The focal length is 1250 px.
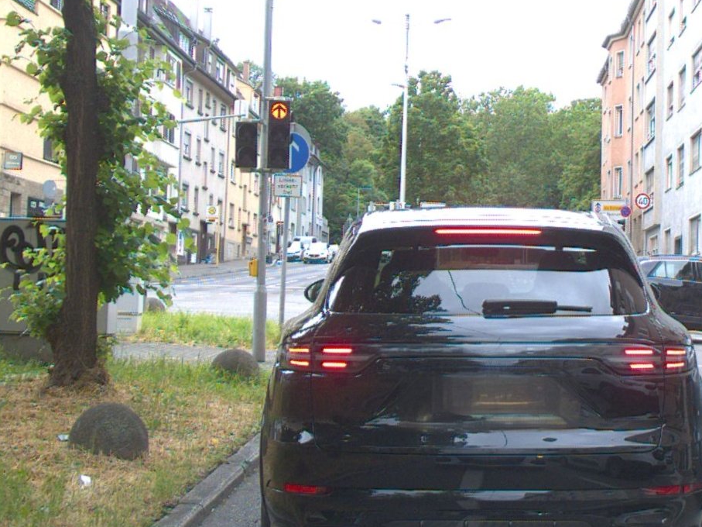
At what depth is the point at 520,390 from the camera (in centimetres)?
480

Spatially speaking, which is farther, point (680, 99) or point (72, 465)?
point (680, 99)

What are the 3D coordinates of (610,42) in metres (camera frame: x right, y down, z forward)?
(13.63, -11.14, 64.70)

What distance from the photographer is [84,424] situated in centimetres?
912

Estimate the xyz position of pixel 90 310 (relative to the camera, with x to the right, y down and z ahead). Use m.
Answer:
(-2.04, 0.35, 10.22)

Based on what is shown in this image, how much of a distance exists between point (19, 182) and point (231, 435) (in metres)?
42.1

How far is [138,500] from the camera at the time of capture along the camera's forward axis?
680 centimetres

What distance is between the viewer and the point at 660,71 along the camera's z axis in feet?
162

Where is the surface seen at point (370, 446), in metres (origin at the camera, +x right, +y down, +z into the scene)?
(0.08, 0.69, 4.99)

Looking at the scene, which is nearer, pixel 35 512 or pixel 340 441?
pixel 340 441

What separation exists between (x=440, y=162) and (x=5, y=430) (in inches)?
2243

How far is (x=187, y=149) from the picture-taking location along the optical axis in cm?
7640

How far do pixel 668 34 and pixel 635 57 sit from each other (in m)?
11.3

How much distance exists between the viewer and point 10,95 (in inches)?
1913

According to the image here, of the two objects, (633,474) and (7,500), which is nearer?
(633,474)

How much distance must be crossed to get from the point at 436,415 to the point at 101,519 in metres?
2.13

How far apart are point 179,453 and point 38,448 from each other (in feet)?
2.87

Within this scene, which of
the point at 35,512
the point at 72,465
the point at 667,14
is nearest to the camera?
the point at 35,512

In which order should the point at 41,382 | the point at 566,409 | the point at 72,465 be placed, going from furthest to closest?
the point at 41,382
the point at 72,465
the point at 566,409

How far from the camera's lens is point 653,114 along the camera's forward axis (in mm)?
53015

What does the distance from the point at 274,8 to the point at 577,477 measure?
1184 centimetres

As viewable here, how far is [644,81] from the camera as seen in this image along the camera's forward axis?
56460mm

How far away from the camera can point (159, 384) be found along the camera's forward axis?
11.0 meters
